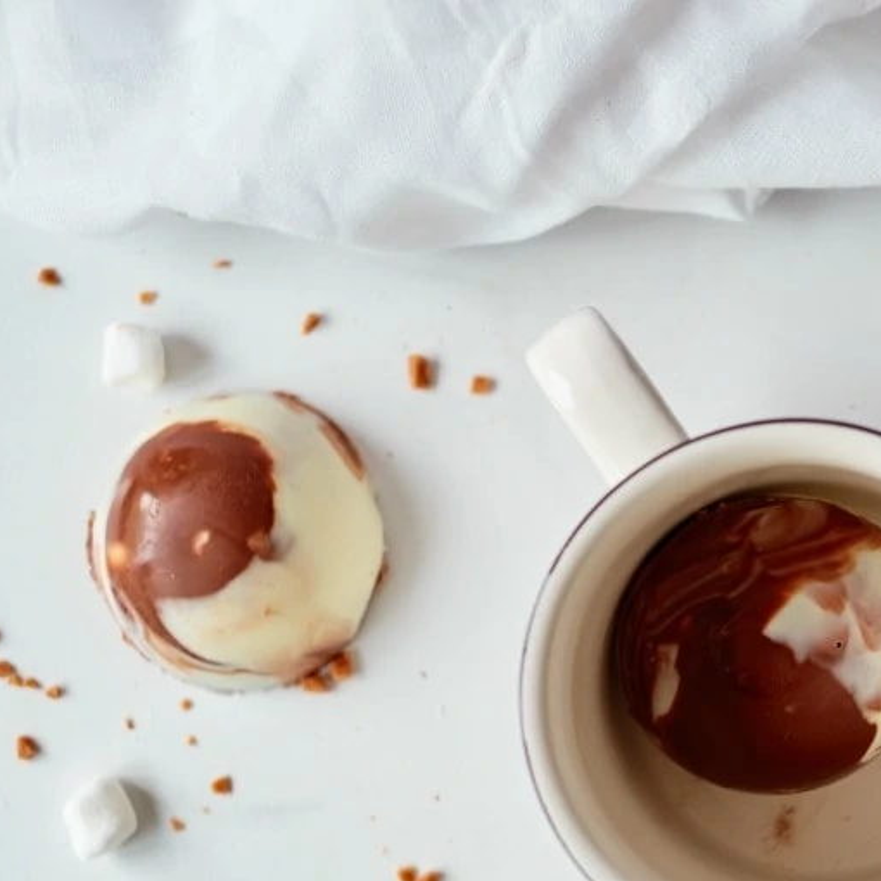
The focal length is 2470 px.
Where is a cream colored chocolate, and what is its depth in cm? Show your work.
Location: (239, 541)
Opposite edges: (190, 679), (291, 396)
Apparent size = √((291 - 190)² + (679 - 396)²) = 300 px
Real size ≈ 6.3 cm
Distance from the camera = focal length × real size / apparent size = 2470 × 6.3 / 300 = 51.9 cm
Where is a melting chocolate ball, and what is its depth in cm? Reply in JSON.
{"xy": [774, 641], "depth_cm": 48.9}
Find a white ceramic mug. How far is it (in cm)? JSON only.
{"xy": [857, 823], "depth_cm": 48.5}
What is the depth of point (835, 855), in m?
0.480
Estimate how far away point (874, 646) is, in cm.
48.6
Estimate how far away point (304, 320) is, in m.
0.517
